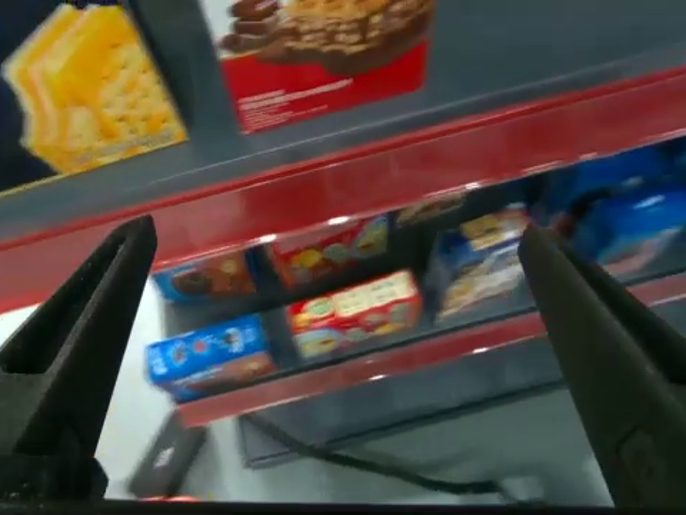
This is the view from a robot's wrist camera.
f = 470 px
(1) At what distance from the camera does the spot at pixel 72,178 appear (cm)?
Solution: 23
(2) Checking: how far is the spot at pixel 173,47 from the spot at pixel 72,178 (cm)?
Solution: 10
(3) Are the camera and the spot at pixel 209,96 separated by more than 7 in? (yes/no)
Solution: yes
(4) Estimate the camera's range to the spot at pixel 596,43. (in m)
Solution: 0.26
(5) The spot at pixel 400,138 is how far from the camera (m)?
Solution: 0.24
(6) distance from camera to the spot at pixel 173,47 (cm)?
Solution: 27
